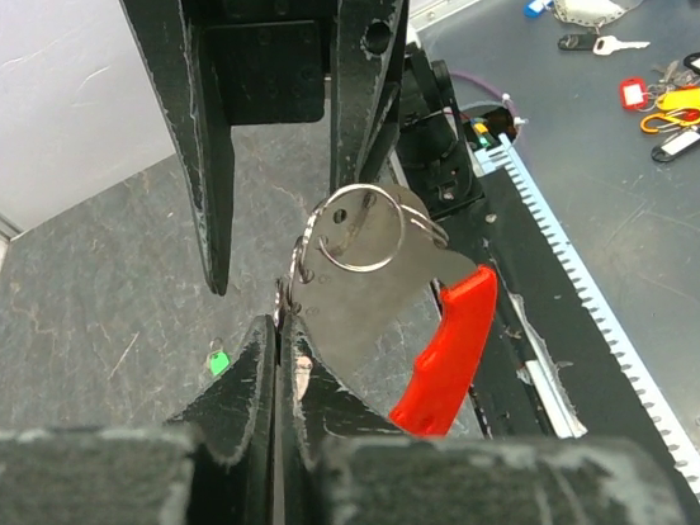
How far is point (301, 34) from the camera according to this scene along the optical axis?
0.612ft

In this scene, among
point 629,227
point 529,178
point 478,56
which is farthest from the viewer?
point 478,56

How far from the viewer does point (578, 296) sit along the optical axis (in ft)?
1.623

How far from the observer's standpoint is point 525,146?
24.23 inches

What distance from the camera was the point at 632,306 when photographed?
47.5 cm

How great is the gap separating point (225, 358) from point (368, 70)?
0.492 meters

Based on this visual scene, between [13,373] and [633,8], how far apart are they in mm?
931

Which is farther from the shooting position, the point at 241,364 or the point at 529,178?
the point at 529,178

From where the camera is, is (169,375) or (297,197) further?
(297,197)

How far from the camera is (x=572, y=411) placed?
44.3 cm

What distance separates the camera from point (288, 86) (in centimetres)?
20.6

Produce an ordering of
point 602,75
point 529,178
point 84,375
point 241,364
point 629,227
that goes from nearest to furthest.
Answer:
point 241,364
point 629,227
point 529,178
point 602,75
point 84,375

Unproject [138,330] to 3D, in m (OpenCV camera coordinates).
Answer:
(-0.276, 0.088, 0.686)

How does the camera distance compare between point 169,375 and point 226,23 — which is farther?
point 169,375

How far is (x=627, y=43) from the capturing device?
2.100 ft

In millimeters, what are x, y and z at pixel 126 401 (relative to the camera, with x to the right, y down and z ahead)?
(-267, 165, 624)

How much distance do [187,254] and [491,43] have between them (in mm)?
491

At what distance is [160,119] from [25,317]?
1.272 feet

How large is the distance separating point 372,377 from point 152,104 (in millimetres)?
611

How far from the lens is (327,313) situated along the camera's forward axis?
0.159m

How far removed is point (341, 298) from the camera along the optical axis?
16.0 cm

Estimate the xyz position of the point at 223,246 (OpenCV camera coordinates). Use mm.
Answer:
(-43, -5, 183)

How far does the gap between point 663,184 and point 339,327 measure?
1.549 ft
